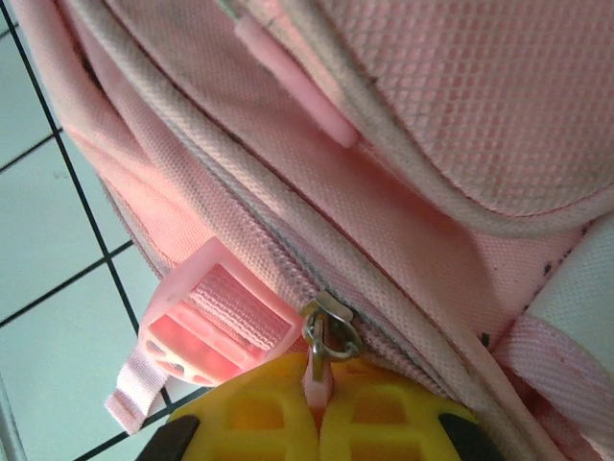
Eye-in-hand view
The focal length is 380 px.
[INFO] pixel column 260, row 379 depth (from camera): 8 centimetres
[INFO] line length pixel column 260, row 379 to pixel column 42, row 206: 25 centimetres
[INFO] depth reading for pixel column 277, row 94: 7 centimetres
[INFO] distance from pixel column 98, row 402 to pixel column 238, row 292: 20 centimetres
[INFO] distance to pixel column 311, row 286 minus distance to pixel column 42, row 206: -18 centimetres
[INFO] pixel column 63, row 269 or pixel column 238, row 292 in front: pixel column 238, row 292
